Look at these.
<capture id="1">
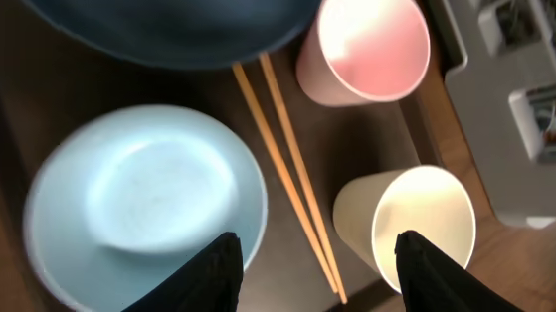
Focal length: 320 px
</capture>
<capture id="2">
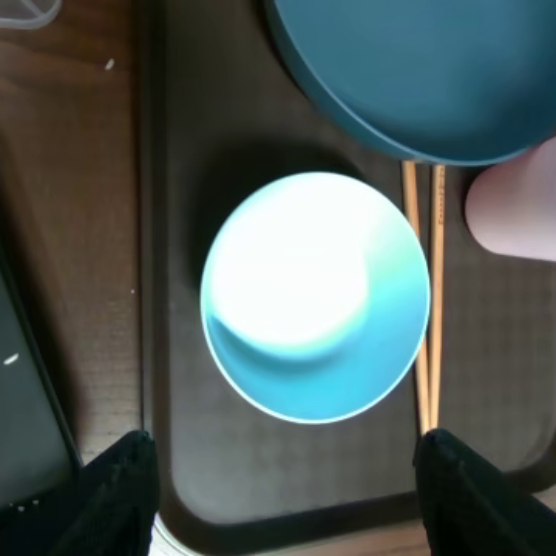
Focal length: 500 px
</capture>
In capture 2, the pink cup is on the right.
